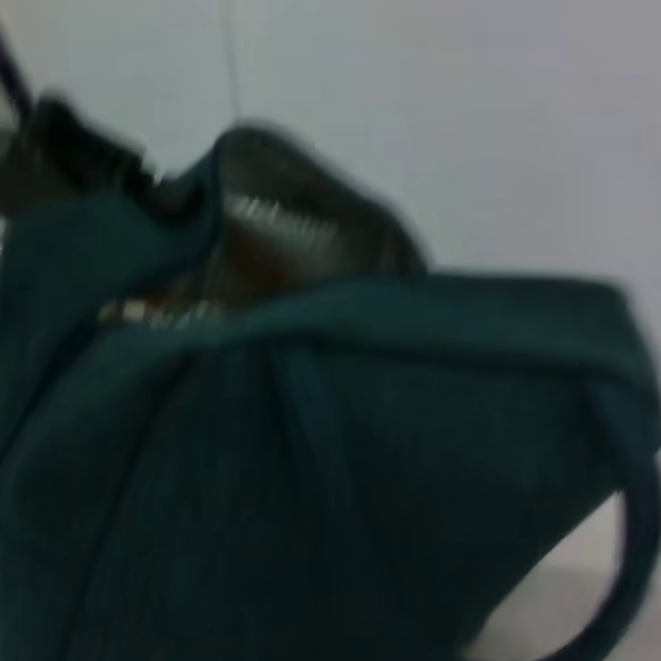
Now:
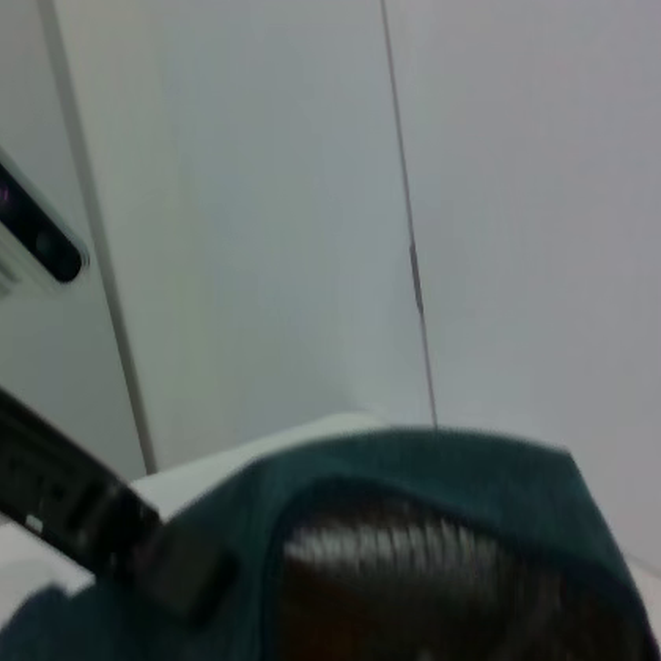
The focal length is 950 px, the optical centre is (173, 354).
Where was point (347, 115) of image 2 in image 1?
[189, 94]
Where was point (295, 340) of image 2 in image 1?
hidden
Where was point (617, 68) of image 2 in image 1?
[373, 33]
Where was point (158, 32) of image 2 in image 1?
[28, 48]
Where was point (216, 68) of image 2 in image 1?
[80, 71]
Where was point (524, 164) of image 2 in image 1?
[315, 109]
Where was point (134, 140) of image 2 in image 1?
out of view
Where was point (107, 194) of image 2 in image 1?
out of view
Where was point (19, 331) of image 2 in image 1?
out of view
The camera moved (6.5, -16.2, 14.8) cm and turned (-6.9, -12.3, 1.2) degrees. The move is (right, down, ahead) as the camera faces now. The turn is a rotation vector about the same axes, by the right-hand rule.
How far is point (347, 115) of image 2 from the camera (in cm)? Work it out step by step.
Match in image 1: (189, 94)
Lens distortion: small
With the camera's turn undone = (189, 94) rotated by (6.9, 12.3, -1.2) degrees = (395, -46)
Disparity in y = -46 - 115 = -161 px
Pixels from centre = -46 - 354 = -400 px
Depth = (focal length * move down - pixels from centre * move ahead) / disparity = (950 * (-16.2) - (-400) * 14.8) / (-161) = (-15390 - (-5920)) / (-161) = -9470 / (-161) = 58.8 cm
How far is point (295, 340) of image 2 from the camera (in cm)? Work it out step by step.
Match in image 1: hidden, so can't triangulate
Depth by eye ≈ 75.4 cm
